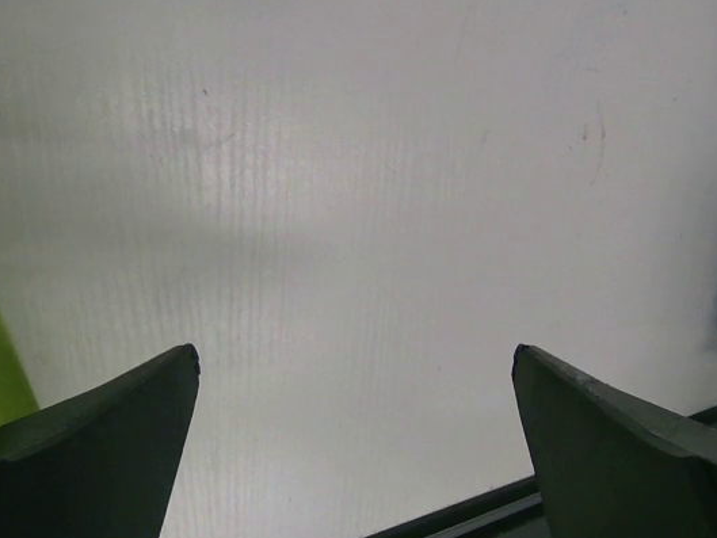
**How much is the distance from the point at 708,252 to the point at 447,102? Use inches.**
11.2 inches

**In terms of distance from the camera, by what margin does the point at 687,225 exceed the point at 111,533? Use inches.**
11.3 inches

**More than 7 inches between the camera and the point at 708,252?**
Yes

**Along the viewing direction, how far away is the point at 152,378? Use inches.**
4.6 inches

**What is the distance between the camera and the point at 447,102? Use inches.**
9.9 inches

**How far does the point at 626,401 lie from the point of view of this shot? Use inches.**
3.9 inches

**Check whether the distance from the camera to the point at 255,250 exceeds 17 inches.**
No

